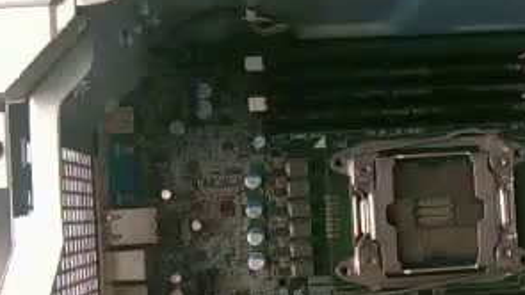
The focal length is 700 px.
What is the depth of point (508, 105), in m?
0.360
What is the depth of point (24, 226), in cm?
22.3
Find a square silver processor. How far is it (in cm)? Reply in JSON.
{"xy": [433, 198], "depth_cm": 36.0}
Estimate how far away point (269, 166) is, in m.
0.360
